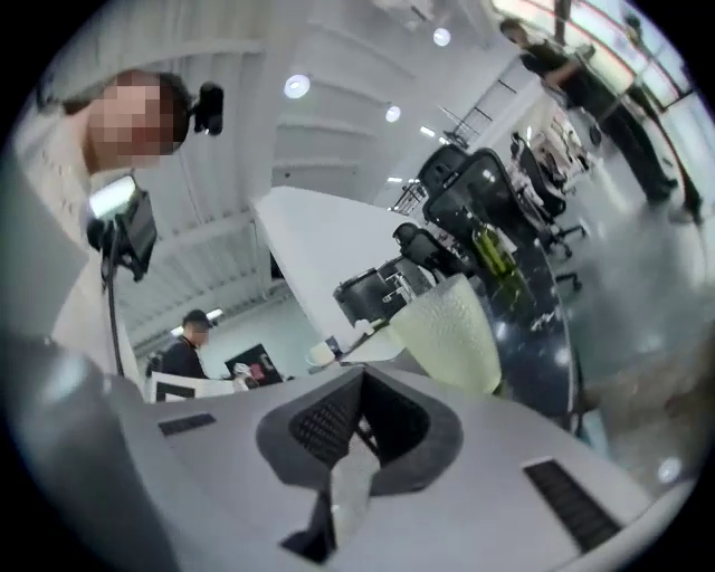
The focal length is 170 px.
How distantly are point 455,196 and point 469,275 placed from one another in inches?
29.81

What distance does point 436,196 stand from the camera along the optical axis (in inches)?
32.31

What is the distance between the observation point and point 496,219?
2.409ft

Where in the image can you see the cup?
(454,331)

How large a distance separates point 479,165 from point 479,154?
5.5 cm

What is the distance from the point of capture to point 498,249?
1.034 ft

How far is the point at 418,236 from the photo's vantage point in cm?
131.2

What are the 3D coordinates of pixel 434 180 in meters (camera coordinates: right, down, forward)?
(0.395, -0.554, 0.780)

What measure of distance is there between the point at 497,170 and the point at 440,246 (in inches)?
28.65

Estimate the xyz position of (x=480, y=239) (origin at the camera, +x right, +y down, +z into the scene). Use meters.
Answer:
(0.282, -0.103, 0.339)

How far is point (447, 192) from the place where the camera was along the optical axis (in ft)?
2.555

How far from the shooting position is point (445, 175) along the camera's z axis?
0.712 m

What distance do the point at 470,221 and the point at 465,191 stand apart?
0.584 meters

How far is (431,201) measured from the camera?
856 mm

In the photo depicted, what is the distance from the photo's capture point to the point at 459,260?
1.278 m
